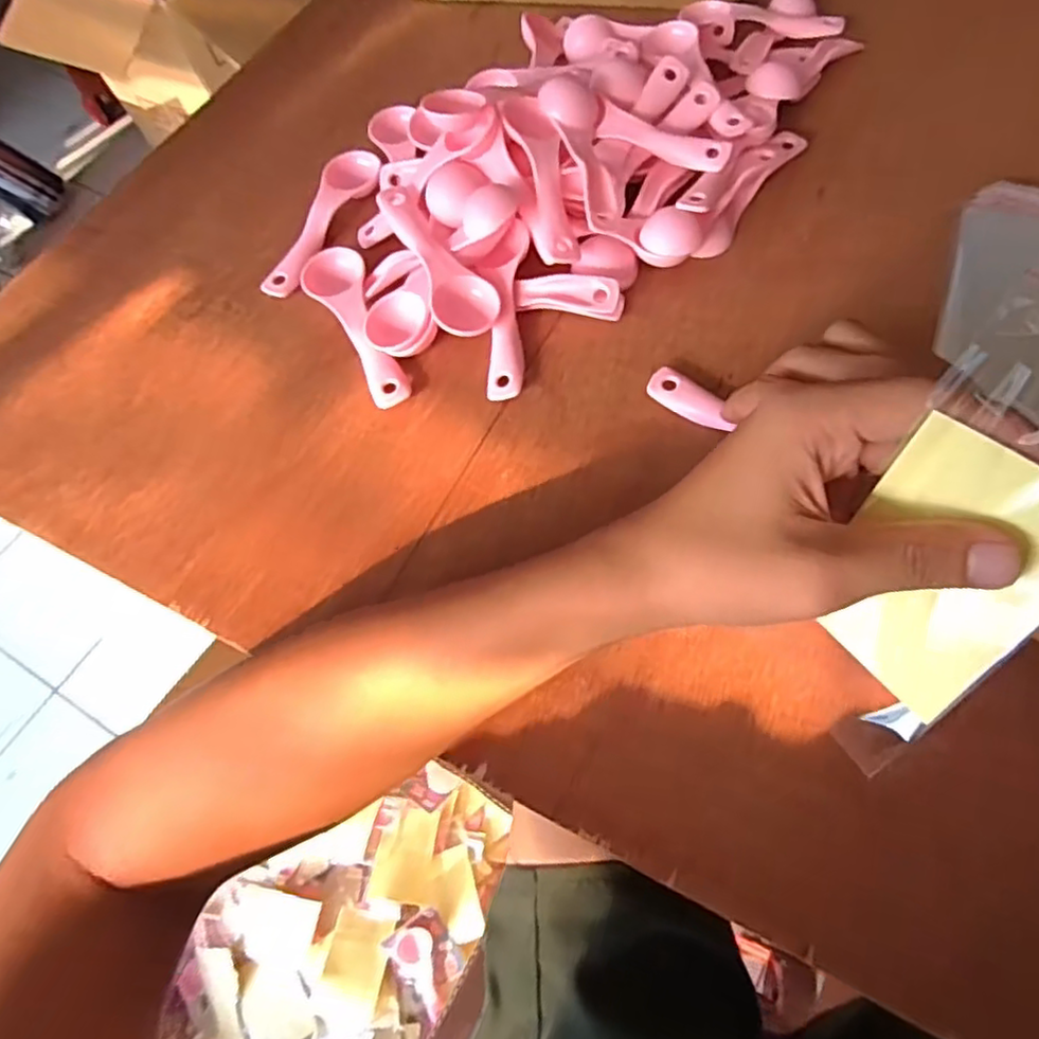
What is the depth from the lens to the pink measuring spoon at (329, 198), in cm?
43.0
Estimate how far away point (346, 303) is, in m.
0.396
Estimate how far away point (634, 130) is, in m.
0.405
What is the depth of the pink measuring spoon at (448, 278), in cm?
40.2
